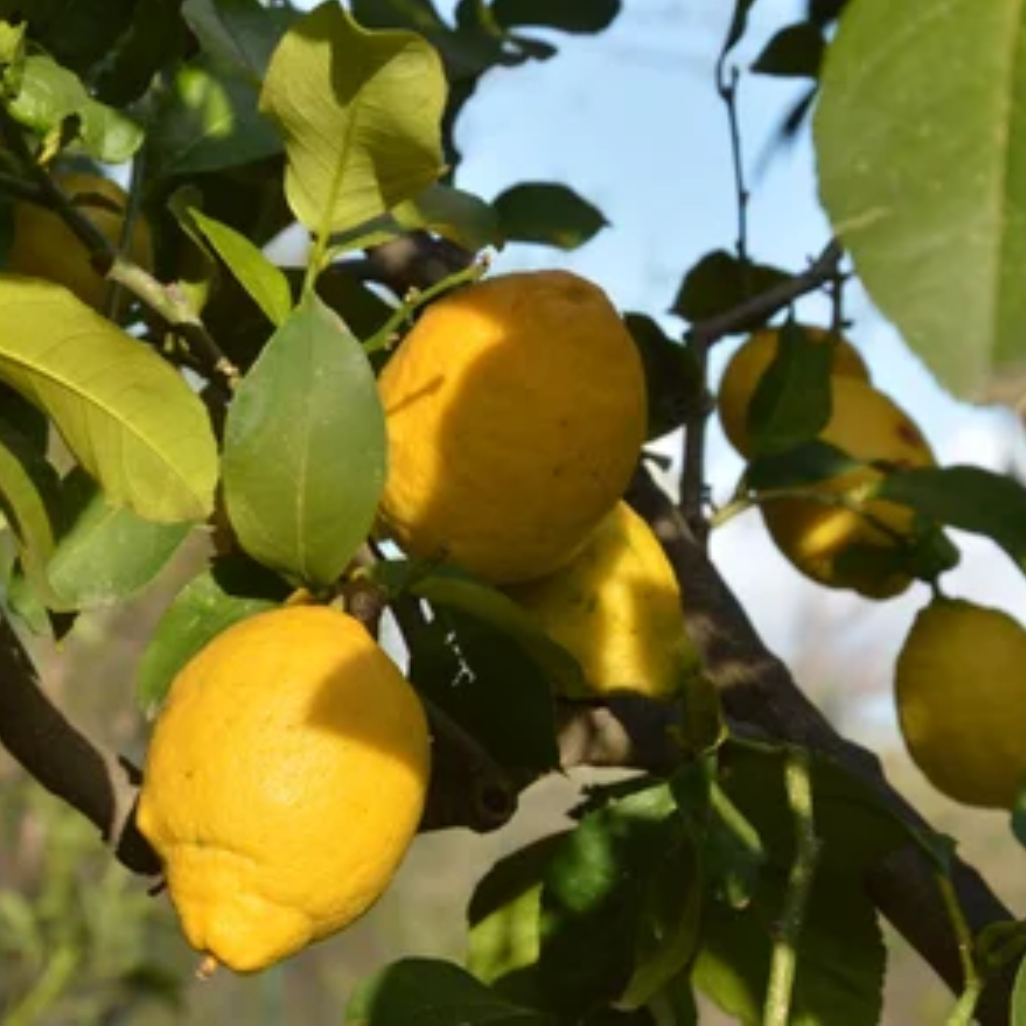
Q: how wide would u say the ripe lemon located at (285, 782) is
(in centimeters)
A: 7
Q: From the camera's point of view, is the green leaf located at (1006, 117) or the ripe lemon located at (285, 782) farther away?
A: ripe lemon
